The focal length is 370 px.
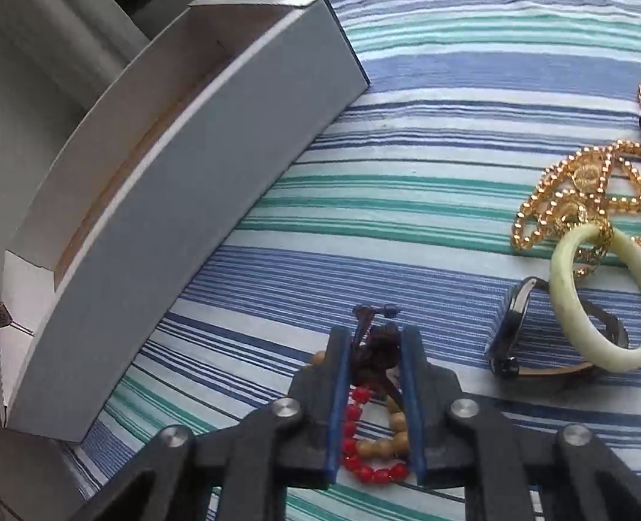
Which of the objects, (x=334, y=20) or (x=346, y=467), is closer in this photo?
(x=346, y=467)

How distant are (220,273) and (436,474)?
25.4 centimetres

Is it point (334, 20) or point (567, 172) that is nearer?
point (567, 172)

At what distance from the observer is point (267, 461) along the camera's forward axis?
6.4cm

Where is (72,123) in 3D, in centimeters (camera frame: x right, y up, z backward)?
(-76.7, 38.7, -87.1)

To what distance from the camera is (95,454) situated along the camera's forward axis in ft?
0.967

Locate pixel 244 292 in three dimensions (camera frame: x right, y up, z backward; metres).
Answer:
(-0.057, -0.024, -0.272)

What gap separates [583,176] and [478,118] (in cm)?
9.0

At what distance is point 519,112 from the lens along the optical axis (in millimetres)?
220

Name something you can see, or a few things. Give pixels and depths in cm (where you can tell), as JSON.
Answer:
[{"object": "pale green bangle", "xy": [613, 298]}, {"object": "dark watch", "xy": [507, 333], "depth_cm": 14.5}]

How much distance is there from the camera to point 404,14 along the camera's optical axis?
12.91 inches

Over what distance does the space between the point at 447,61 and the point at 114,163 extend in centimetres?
47.1

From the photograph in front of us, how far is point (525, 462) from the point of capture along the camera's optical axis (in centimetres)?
6.0

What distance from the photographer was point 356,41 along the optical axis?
13.43 inches

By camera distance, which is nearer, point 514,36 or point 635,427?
point 635,427

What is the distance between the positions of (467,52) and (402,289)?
218 mm

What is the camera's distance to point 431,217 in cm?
22.5

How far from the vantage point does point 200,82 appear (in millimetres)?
471
